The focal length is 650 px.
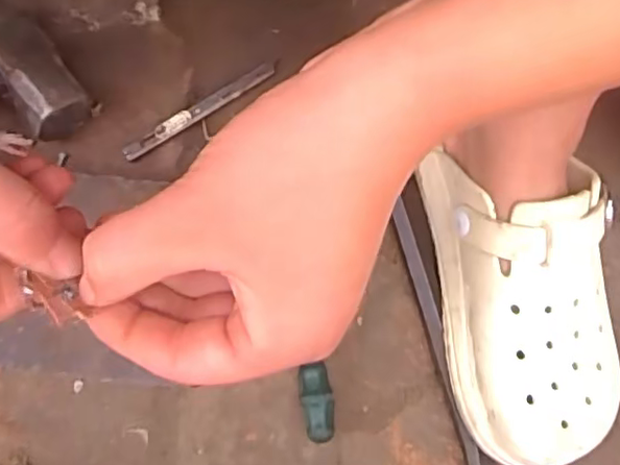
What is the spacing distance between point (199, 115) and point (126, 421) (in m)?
0.215

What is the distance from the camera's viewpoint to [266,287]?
0.185 metres

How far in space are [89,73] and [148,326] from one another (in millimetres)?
319

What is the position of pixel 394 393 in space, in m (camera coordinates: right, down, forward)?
(0.056, 0.107, 0.432)

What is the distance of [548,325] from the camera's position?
374 mm

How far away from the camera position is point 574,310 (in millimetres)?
378

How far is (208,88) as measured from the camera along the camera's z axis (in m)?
0.476

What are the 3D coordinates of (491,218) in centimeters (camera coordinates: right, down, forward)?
(10.4, -0.8, 37.4)

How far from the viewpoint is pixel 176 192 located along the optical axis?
0.606ft

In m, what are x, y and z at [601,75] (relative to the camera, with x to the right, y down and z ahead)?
(0.081, -0.044, 0.182)

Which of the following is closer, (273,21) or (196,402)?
(196,402)

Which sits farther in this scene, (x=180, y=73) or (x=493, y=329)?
(x=180, y=73)

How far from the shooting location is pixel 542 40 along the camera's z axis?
171 mm

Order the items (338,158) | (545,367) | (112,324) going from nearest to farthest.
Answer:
(338,158) → (112,324) → (545,367)

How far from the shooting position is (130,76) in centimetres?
47.8

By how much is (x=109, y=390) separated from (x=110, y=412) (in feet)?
0.045

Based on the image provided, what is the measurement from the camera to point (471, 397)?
0.397m

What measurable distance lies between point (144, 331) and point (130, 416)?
0.231 meters

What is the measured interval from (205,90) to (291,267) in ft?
1.056

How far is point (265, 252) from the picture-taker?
0.595 feet

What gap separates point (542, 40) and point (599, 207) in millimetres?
241

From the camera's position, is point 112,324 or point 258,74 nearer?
point 112,324

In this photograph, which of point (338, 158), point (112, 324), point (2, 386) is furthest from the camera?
point (2, 386)
